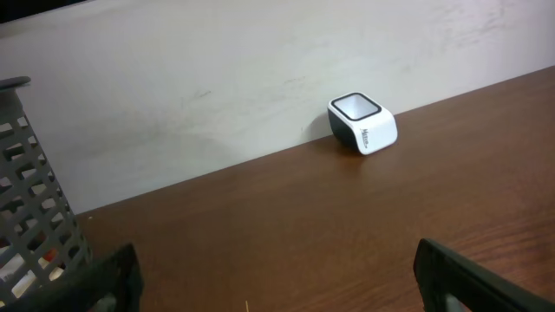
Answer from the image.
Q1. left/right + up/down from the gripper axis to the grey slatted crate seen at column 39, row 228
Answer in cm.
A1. 26.0 cm to the left, 13.2 cm down

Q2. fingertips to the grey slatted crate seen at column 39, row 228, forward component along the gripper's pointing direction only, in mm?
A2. approximately 167 mm

